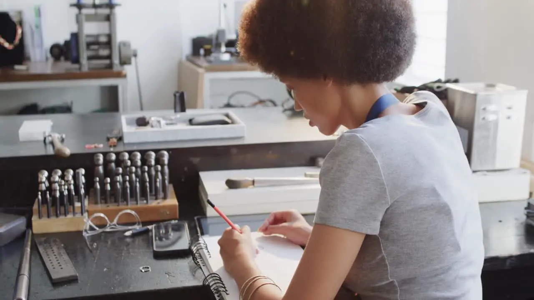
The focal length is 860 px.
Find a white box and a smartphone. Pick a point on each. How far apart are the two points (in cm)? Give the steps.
White box: at (181, 127), depth ≈ 224.0 cm
Smartphone: at (171, 239), depth ≈ 192.8 cm
Offset across the image ≈ 25.9 cm
Depth offset = 224.0 - 192.8 = 31.2 cm
Straight-line distance = √(offset across the image² + depth offset²) = √(25.9² + 31.2²) = 40.5 cm
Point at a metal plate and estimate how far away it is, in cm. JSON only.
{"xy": [56, 260], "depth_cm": 183.2}
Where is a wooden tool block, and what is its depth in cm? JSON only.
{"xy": [140, 209], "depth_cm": 204.7}
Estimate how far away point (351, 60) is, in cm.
151.4
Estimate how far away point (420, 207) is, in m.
1.499
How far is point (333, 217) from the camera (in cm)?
146.0
